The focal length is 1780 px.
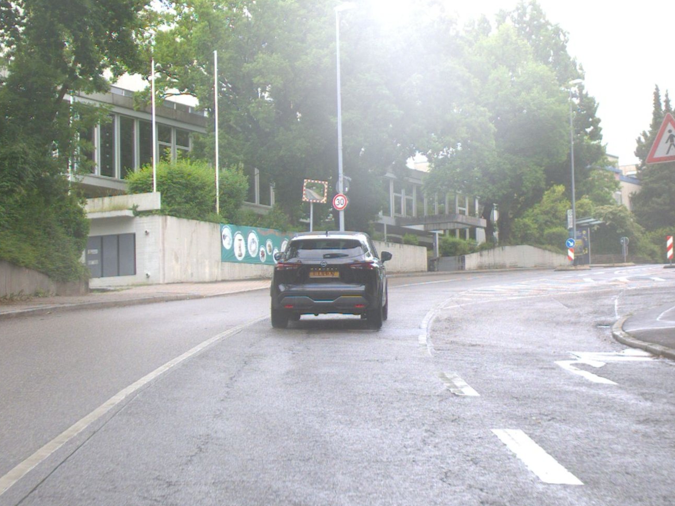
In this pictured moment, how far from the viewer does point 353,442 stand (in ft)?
43.1

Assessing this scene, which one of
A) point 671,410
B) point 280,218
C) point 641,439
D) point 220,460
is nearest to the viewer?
point 220,460

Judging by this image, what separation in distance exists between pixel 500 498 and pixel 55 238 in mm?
35874

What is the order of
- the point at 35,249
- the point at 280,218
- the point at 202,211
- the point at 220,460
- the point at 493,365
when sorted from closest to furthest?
the point at 220,460 → the point at 493,365 → the point at 35,249 → the point at 202,211 → the point at 280,218

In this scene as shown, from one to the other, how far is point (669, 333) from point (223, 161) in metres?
42.8

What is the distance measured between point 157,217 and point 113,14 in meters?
23.8

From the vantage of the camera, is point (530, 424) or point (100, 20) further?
point (100, 20)

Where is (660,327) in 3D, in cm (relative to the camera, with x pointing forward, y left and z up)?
(2788, -504, -116)

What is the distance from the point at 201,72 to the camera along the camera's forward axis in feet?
245

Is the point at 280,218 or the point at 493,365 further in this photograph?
the point at 280,218

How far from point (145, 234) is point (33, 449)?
51868 millimetres

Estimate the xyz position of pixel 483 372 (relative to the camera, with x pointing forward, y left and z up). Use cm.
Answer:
(2004, -164, -133)

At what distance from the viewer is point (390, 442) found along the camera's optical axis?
13208 millimetres

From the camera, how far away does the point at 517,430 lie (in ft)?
46.0

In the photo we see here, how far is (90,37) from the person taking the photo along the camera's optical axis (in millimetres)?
42790

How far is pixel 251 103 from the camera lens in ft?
253

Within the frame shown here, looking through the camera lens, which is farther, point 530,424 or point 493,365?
point 493,365

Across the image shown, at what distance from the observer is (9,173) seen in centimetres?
4139

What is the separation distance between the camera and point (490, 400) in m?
16.5

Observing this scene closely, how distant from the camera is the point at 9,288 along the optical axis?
39357 mm

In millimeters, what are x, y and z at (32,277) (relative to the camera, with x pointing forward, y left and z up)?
(41842, 7179, -584)

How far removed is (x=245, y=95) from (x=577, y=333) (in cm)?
4639

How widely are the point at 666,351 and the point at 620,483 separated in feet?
43.5
